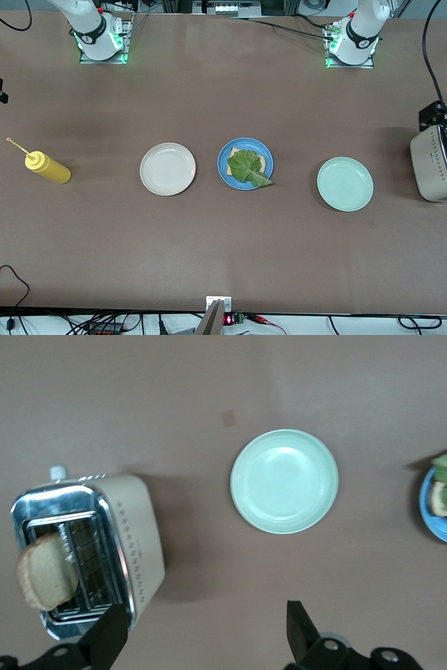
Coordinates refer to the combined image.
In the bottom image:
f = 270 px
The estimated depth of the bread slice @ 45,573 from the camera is 37.4 centimetres.
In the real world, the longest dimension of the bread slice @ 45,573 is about 9.7 centimetres.
